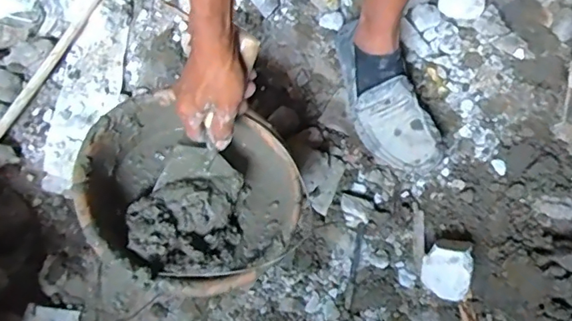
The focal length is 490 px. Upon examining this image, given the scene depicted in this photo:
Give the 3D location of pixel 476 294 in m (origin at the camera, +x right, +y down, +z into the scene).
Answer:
(0.279, 0.197, 0.720)

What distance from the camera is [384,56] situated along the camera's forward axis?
2.403ft

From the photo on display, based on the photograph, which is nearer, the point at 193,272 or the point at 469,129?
the point at 193,272

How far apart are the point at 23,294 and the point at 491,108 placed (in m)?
0.78

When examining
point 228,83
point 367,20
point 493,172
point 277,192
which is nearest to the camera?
point 228,83

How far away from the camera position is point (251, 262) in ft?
1.89

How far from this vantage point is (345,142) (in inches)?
31.37

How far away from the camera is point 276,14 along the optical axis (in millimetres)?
857

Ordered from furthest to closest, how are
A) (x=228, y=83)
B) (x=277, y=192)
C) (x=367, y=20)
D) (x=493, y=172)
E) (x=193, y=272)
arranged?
(x=493, y=172) → (x=367, y=20) → (x=277, y=192) → (x=193, y=272) → (x=228, y=83)

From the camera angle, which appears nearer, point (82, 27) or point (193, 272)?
point (193, 272)

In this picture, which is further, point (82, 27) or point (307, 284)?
point (82, 27)

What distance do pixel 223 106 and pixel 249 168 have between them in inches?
5.77

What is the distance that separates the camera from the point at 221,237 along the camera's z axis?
1.932 ft

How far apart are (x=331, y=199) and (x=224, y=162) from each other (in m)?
0.22

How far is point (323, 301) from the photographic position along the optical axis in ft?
2.38

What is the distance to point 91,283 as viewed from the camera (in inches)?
28.31

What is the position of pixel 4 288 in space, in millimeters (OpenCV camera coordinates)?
(-404, 184, 706)

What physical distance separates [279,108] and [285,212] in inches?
9.95

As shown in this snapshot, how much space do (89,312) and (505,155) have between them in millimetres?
675

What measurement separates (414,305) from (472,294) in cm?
8.5

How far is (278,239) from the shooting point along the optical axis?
0.57 m

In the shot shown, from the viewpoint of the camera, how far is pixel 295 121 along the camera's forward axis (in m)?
0.79

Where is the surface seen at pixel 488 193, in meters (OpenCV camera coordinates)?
(0.317, 0.052, 0.769)
